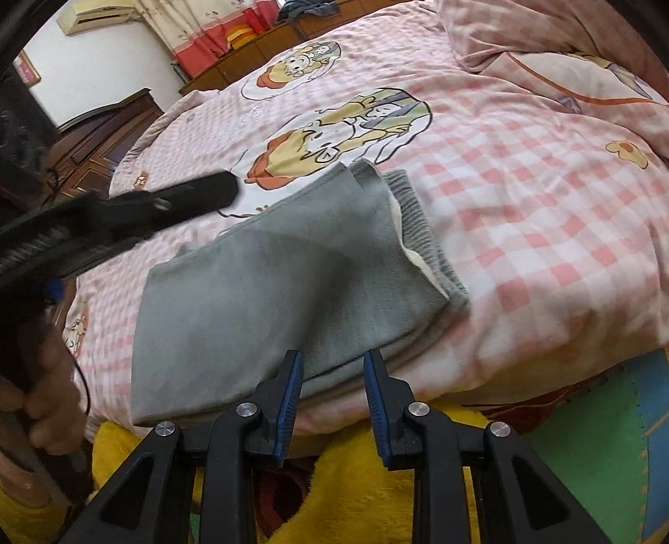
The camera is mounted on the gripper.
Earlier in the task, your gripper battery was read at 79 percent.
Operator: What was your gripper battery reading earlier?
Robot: 79 percent
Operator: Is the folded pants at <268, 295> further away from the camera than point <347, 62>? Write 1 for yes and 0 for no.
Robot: 0
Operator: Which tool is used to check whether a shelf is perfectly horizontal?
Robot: A spirit level
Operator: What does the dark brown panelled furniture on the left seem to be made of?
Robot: Wood
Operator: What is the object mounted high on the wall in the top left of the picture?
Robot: It is an air conditioner.
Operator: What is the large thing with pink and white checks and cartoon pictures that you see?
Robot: Bedding, such as a quilt
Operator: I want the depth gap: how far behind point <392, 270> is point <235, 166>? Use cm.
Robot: approx. 28.4 cm
